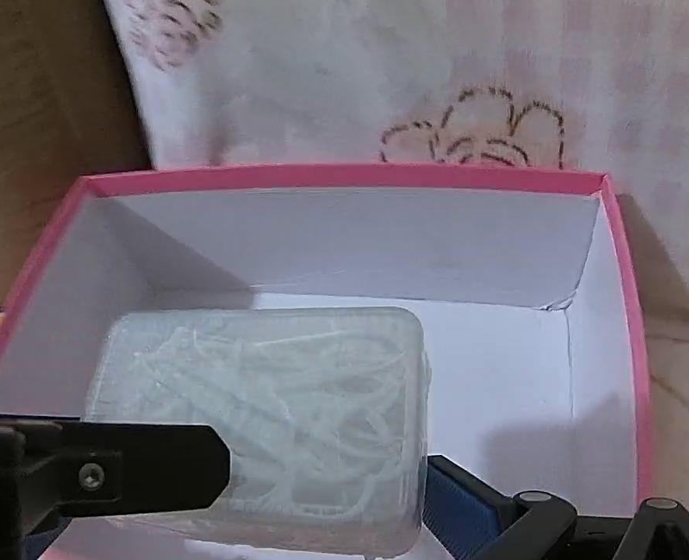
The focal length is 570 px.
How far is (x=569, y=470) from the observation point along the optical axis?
0.272m

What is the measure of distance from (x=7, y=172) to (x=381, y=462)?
29.4cm

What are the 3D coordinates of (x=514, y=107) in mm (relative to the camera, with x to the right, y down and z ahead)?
(83, -82, 260)

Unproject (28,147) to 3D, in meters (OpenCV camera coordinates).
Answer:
(-0.179, -0.081, 0.295)

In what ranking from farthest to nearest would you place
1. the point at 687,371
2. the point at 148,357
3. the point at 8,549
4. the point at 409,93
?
1. the point at 687,371
2. the point at 409,93
3. the point at 148,357
4. the point at 8,549

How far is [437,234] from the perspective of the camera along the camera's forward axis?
303 mm

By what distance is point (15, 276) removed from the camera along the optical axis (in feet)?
1.168

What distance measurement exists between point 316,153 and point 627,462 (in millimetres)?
204

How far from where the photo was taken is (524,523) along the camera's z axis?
0.084 meters

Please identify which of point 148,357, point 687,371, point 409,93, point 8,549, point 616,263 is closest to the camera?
point 8,549

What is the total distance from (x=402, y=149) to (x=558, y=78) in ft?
0.280

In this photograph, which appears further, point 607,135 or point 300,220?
point 300,220

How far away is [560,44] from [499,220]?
0.306 feet

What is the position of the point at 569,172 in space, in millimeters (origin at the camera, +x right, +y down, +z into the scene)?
(106, -51, 254)

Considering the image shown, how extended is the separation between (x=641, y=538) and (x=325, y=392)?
7.6cm

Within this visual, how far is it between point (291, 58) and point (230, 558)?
250 mm

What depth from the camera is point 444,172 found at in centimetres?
26.8

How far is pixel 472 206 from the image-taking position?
282 mm

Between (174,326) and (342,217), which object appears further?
(342,217)

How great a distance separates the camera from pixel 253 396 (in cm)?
13.2

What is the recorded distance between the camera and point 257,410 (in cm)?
13.0

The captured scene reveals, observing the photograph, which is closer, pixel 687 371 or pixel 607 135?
pixel 607 135

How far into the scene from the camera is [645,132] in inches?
9.76
